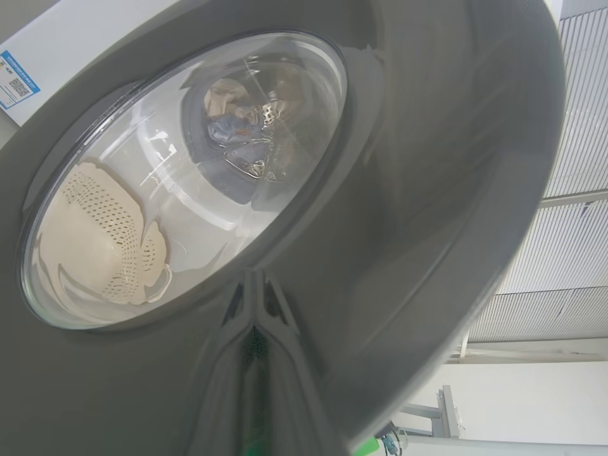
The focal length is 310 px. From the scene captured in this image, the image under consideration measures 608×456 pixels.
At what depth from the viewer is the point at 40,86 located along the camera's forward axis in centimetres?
41.4

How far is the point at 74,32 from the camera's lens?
0.361 meters

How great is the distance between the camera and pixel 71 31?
0.360 meters

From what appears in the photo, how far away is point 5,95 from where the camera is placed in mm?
429

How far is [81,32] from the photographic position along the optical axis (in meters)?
0.360
